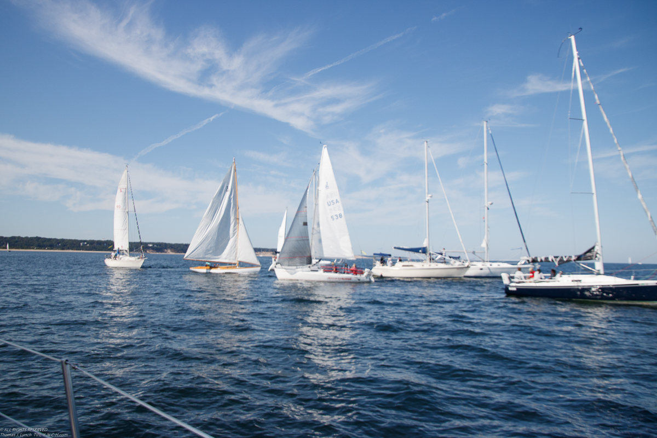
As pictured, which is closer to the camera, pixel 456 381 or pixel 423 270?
pixel 456 381

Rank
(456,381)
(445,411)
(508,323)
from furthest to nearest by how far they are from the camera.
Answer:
(508,323)
(456,381)
(445,411)

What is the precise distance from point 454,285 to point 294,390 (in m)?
28.1

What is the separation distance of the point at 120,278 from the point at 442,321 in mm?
33506

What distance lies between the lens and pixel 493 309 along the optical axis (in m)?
19.9

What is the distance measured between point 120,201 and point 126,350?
47.8 m

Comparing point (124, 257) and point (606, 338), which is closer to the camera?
point (606, 338)

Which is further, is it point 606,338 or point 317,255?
point 317,255

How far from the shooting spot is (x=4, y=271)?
4203 cm

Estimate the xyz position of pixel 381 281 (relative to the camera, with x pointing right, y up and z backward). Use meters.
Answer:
(5.65, -6.70, -36.31)

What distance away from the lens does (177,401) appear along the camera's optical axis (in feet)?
23.5

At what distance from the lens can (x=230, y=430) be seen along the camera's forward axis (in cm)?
609

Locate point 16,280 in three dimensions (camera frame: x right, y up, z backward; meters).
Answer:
(-28.72, -5.66, -31.22)

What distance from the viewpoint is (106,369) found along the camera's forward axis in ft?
28.9

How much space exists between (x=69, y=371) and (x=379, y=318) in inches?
573

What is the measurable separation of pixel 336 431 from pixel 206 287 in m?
24.7

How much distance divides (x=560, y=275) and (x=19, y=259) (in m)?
105

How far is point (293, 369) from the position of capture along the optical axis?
30.3 ft

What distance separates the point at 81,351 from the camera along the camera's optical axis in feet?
33.8

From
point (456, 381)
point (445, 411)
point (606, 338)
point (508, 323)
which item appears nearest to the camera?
point (445, 411)

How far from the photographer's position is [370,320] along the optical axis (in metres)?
16.0

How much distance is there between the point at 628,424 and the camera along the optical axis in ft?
21.8

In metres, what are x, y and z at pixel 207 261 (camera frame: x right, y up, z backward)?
(-14.67, -5.22, -41.25)
